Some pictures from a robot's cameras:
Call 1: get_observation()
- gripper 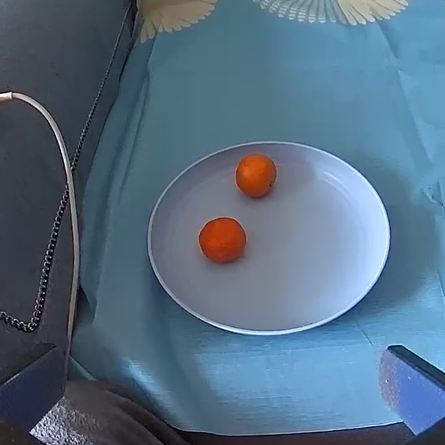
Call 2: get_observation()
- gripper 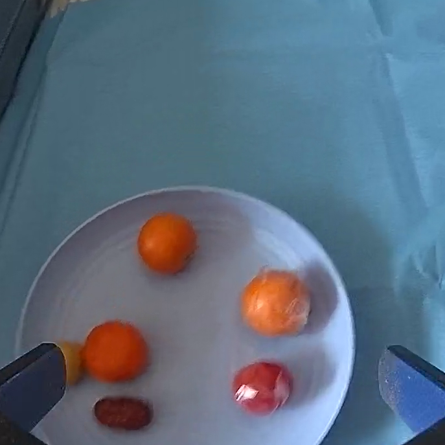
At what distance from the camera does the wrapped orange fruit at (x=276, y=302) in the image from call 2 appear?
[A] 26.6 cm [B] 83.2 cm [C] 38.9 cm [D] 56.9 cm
[A] 26.6 cm
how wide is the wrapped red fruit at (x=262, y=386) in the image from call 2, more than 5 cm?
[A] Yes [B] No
[B] No
